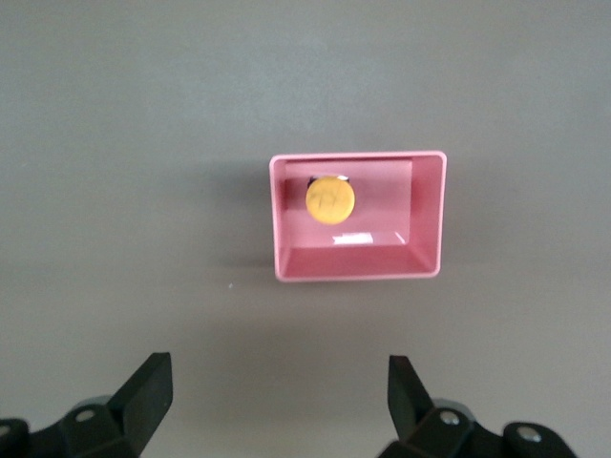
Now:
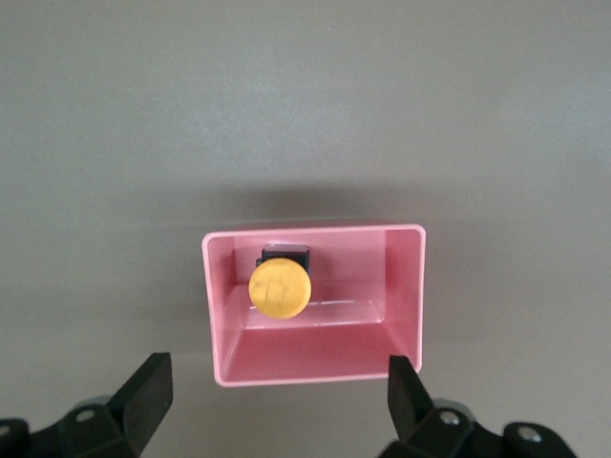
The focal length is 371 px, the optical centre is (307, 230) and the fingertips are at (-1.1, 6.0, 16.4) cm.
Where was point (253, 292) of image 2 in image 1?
[309, 202]
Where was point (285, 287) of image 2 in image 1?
[335, 197]
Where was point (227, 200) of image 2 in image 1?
[282, 138]
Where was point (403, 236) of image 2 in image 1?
[427, 162]
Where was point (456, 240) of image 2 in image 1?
[472, 175]
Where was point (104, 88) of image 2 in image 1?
[182, 42]
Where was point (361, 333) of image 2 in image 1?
[390, 251]
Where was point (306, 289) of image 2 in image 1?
[351, 199]
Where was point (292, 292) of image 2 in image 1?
[340, 201]
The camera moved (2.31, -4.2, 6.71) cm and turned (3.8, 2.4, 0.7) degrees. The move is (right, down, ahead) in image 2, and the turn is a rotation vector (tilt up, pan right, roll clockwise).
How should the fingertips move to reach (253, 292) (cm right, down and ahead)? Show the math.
Same point in image 1: (309, 202)
Lens distortion: small
Without the rotation = (309, 202) rotated by (-3.8, -2.4, -0.7) degrees = (293, 227)
Parallax in y = 227 - 292 = -65 px
Pixels from centre = 227 - 230 = -3 px
Depth = (focal length * move down - pixels from centre * move ahead) / parallax = (371 * (-4.2) - (-3) * 6.71) / (-65) = (-1558.2 - (-20.13)) / (-65) = -1538.07 / (-65) = 23.7 cm
Right of the camera = (x - centre x) * depth / focal length = (253 - 307) * 23.7 / 371 = -3.4 cm
Down from the camera = (y - centre y) * depth / focal length = (292 - 230) * 23.7 / 371 = 4.0 cm
Offset = (right, down, depth) - fingertips = (-3.4, 4.0, 23.7) - (-1.1, 6.0, 16.4) = (-2.3, -2.0, 7.3) cm
If I closed now, would that point be between the fingertips? no
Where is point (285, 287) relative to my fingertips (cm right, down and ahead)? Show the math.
Same point in image 1: (335, 197)
Lens distortion: small
Without the rotation = (335, 197) rotated by (-3.8, -2.4, -0.7) degrees = (319, 221)
Parallax in y = 221 - 287 = -66 px
Pixels from centre = 221 - 230 = -9 px
Depth = (focal length * move down - pixels from centre * move ahead) / parallax = (371 * (-4.2) - (-9) * 6.71) / (-66) = (-1558.2 - (-60.39)) / (-66) = -1497.81 / (-66) = 22.7 cm
Right of the camera = (x - centre x) * depth / focal length = (285 - 307) * 22.7 / 371 = -1.3 cm
Down from the camera = (y - centre y) * depth / focal length = (287 - 230) * 22.7 / 371 = 3.5 cm
Offset = (right, down, depth) - fingertips = (-1.3, 3.5, 22.7) - (-1.1, 6.0, 16.4) = (-0.2, -2.5, 6.3) cm
If I closed now, would that point be between the fingertips? no
